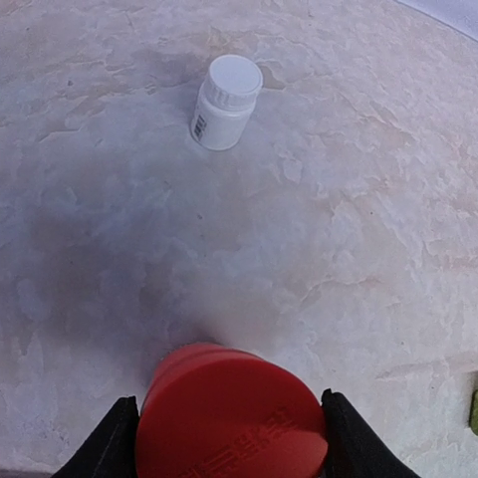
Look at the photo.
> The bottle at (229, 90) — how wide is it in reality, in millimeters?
31 millimeters
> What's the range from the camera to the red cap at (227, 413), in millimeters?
78 millimeters
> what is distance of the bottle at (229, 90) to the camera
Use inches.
6.6 inches
